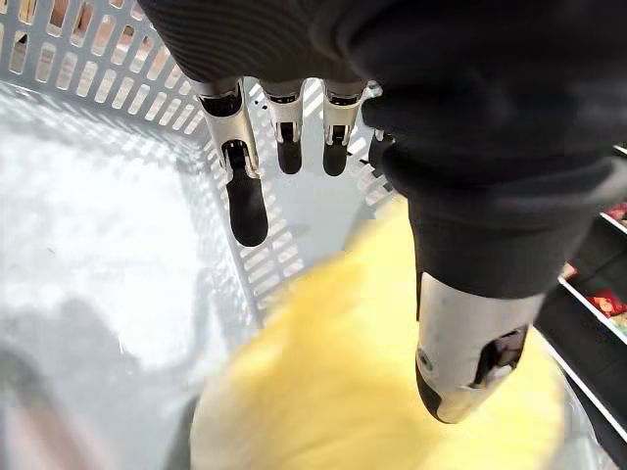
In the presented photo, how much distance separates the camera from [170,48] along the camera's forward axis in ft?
0.26

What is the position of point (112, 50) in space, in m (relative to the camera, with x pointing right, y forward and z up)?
(-0.167, 0.235, 0.154)

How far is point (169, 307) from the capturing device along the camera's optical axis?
242mm

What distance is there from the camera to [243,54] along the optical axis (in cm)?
7.7

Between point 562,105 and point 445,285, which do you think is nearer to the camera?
point 562,105

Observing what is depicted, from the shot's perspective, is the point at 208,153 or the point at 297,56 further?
the point at 208,153

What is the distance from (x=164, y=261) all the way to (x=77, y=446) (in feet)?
0.45

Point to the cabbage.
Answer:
(373,391)

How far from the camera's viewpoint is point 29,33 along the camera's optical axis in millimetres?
204

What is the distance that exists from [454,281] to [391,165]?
29 millimetres

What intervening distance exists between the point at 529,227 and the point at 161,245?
27.6cm

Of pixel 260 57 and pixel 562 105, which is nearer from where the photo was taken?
pixel 562 105

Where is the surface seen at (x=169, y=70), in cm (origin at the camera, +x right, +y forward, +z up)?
(-13.6, 26.5, 15.5)

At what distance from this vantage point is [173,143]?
32.3cm

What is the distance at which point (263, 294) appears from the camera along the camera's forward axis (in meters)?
0.28

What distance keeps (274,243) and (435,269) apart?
22.8 centimetres

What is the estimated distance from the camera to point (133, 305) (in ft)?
0.73

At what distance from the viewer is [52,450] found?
0.502 ft
